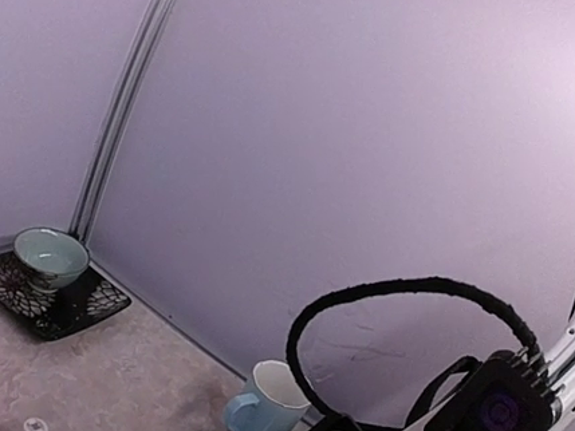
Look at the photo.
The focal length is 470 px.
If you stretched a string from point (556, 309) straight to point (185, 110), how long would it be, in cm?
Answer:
65.1 centimeters
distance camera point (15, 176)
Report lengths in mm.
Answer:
675 millimeters
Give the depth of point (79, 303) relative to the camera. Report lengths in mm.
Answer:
655 millimeters
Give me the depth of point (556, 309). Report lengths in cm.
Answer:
57.7 centimeters
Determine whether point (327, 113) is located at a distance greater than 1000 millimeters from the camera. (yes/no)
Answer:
No
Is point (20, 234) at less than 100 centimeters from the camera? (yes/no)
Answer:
Yes
